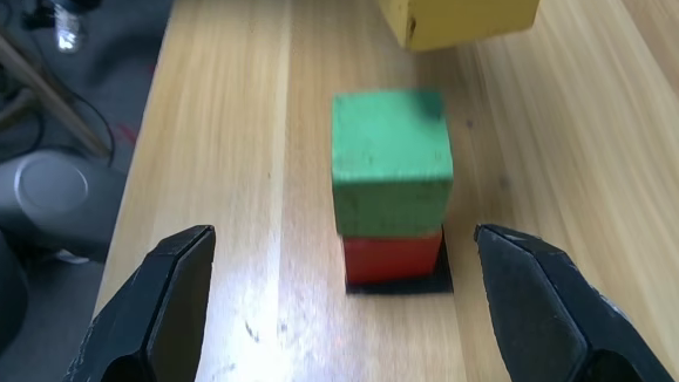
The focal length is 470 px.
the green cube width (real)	3.8 cm.
